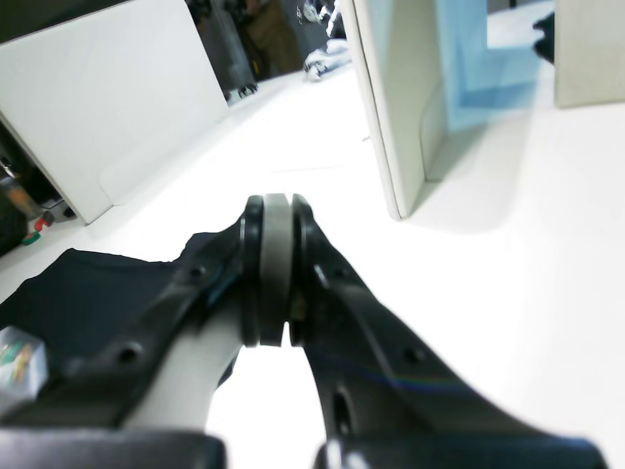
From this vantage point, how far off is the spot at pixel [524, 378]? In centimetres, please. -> Roughly 30.8 centimetres from the viewpoint.
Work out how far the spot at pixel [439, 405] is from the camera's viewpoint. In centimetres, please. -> Roughly 5.6 centimetres.
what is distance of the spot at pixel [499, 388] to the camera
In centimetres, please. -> It's 30.9 centimetres away.
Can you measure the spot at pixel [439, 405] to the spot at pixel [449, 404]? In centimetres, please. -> Estimated: 0.2 centimetres.
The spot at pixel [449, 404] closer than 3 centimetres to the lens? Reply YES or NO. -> NO
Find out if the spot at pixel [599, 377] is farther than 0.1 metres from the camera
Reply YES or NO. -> YES
